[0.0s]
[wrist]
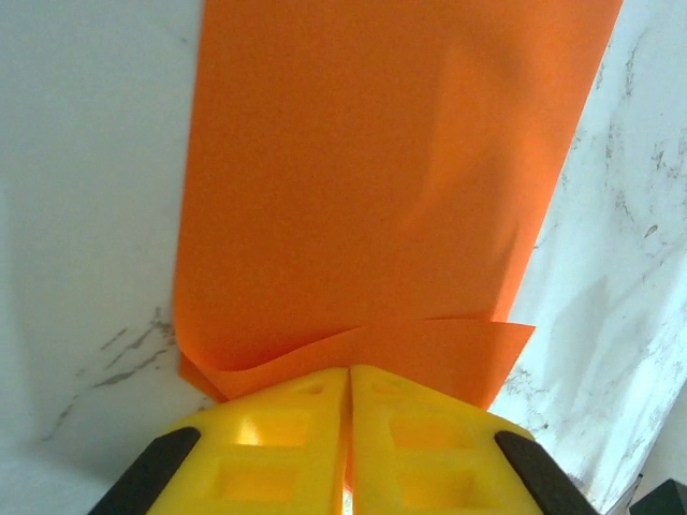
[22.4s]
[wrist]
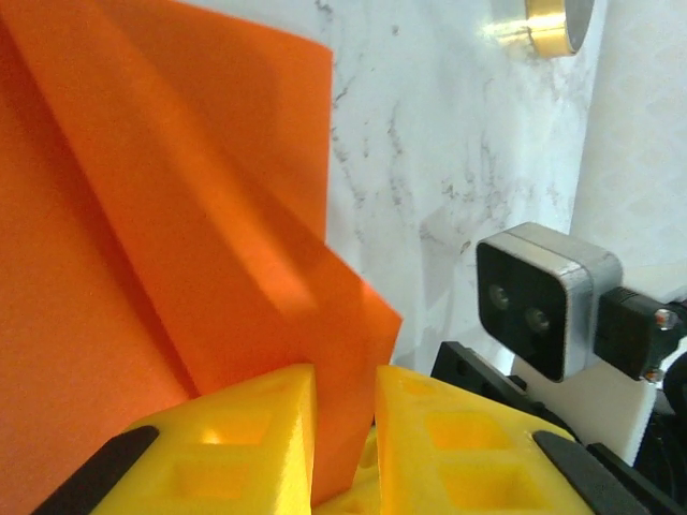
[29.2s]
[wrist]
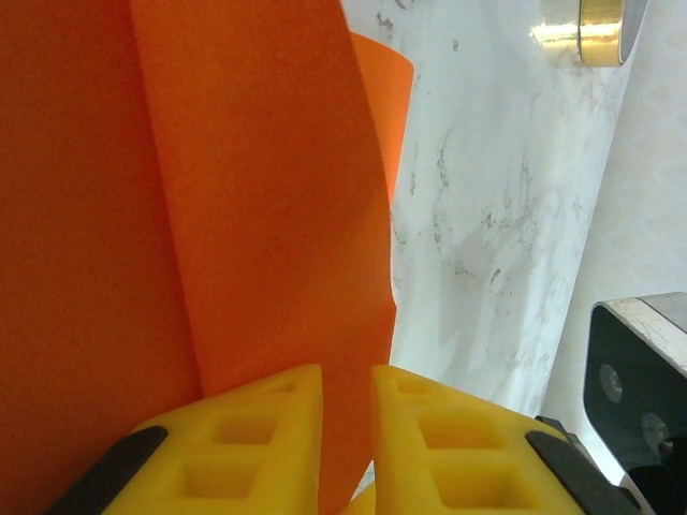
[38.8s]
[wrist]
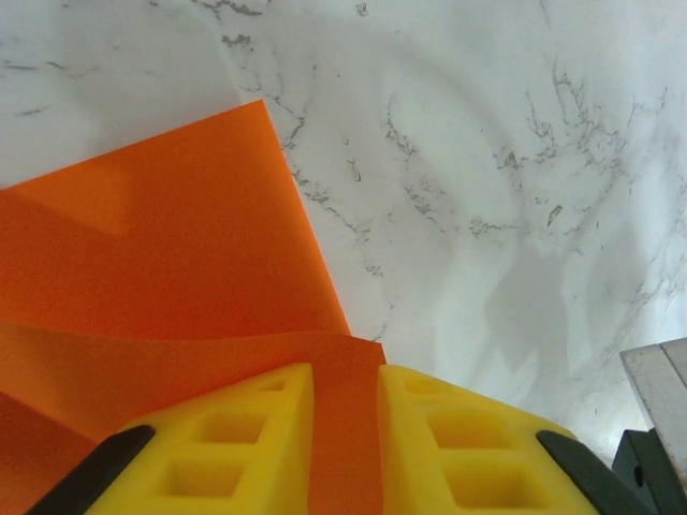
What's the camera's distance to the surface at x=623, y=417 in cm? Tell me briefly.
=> It's about 27.6 cm away.
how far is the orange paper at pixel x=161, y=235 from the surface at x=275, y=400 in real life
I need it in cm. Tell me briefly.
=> I get 4.0 cm.
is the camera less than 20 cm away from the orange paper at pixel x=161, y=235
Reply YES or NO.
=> YES
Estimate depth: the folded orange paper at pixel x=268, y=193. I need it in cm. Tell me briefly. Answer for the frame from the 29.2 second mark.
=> Close to 7.3 cm.
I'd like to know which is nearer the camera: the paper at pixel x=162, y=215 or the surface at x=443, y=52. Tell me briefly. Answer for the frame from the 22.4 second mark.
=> Looks like the paper at pixel x=162, y=215.
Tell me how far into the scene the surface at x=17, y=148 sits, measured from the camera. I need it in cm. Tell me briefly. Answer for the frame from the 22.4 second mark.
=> I'd estimate 6.3 cm.
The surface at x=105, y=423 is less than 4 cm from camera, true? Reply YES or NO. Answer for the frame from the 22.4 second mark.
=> NO
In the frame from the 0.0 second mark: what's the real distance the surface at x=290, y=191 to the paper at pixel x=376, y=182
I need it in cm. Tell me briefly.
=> 1.8 cm
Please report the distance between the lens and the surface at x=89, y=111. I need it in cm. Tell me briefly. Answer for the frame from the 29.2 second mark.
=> Approximately 4.9 cm.
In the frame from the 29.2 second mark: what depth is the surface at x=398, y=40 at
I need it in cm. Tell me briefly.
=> I'd say 9.8 cm.
